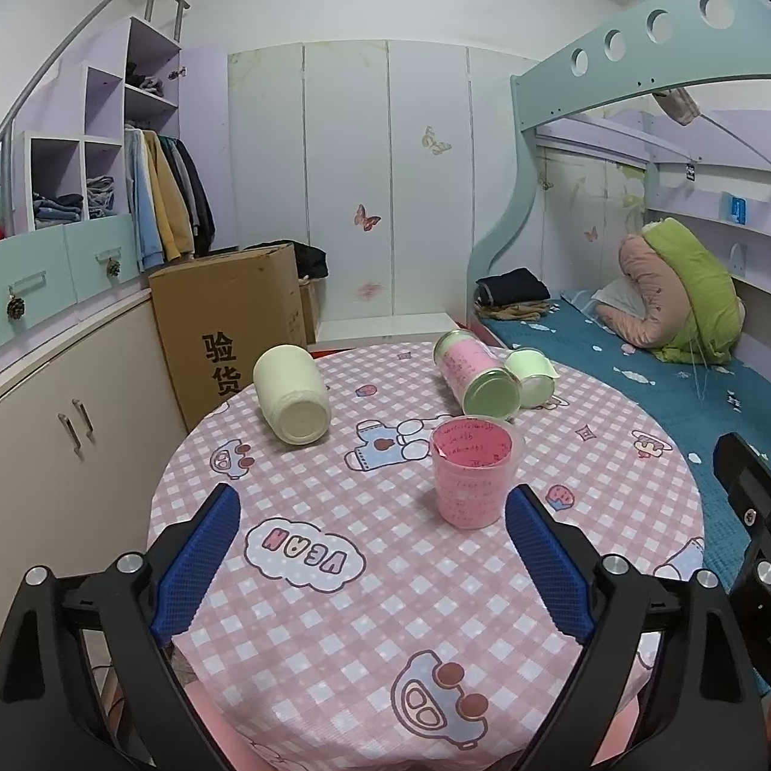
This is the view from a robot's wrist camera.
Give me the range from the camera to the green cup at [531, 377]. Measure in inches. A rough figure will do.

Its depth is about 15 inches.

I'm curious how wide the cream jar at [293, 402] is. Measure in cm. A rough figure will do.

My estimate is 7 centimetres.

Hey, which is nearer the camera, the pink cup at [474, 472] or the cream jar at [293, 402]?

That would be the pink cup.

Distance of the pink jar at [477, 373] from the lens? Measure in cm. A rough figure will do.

I'd estimate 36 centimetres.

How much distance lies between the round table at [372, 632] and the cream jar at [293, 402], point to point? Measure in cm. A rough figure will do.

That's roughly 22 centimetres.

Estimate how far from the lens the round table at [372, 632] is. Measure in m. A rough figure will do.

It's about 0.19 metres away.

